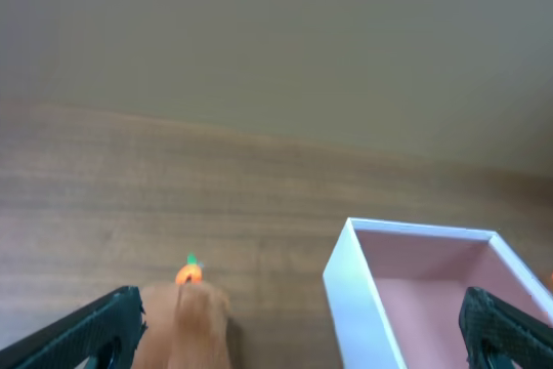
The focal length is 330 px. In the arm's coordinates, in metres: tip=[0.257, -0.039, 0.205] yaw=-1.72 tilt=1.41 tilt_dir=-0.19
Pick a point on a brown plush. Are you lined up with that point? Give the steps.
Brown plush: pixel (182, 343)
Going straight down, the gripper lands: below the picture
Gap right in the picture ≈ -0.042 m
Gap up in the picture ≈ 0.051 m
Picture right, in the arm's axes = (cos(yaw), sin(yaw)) = (cos(-1.72), sin(-1.72)) = (-0.149, -0.989)
Picture up, in the arm's axes = (-sin(yaw), cos(yaw)) = (0.989, -0.149)
Move = gap right * picture right + gap up * picture up = -0.042 * (-0.149, -0.989) + 0.051 * (0.989, -0.149) = (0.057, 0.034) m
Target = tip + move = (0.257, -0.039) + (0.057, 0.034) = (0.314, -0.005) m
Length of the move = sqrt(0.057^2 + 0.034^2) = 0.066 m
Lined up (within 0.02 m)? 0.066 >= 0.02, so no
